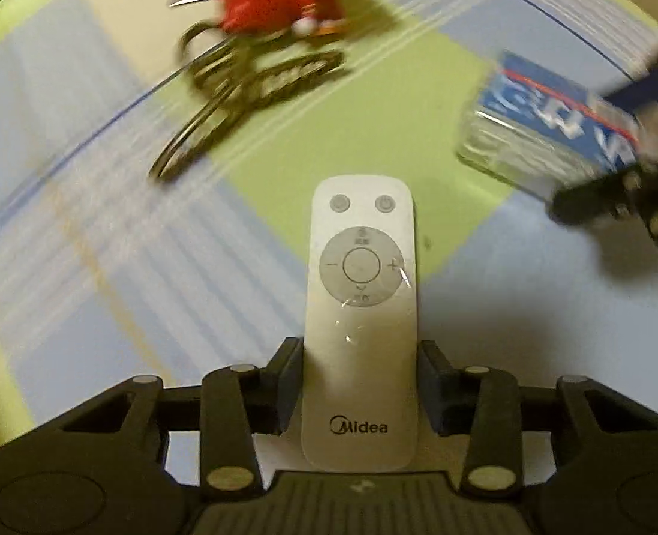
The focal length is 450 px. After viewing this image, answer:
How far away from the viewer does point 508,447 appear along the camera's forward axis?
0.224ft

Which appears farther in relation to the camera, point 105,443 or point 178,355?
point 178,355

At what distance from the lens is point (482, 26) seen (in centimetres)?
23.0

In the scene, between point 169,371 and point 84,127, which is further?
point 84,127

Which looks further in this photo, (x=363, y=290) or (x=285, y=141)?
(x=285, y=141)

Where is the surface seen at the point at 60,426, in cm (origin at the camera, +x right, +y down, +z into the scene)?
(-5.3, 3.1, 7.3)

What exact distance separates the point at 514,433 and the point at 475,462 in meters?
0.012

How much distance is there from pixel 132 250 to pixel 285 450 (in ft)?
0.367

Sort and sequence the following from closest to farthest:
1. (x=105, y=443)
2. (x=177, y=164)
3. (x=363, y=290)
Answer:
(x=105, y=443), (x=363, y=290), (x=177, y=164)

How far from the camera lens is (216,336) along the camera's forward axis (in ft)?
0.589

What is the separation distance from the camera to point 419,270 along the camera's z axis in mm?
185

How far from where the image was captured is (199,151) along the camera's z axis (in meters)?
0.209

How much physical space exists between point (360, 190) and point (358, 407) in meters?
0.083

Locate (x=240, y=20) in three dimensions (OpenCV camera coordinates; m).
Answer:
(-0.047, -0.124, 0.201)

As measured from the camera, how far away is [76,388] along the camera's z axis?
0.174 meters

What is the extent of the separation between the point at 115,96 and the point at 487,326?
0.754 ft

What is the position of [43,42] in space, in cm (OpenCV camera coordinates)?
(-21.2, -15.7, 24.8)

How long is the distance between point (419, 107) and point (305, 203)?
7.7cm

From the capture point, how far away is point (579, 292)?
0.176 metres

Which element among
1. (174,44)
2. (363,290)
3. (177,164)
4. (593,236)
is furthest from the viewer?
(174,44)

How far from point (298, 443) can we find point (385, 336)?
0.171 ft

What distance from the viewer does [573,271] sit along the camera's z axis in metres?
0.180

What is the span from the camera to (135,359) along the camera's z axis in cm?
17.8
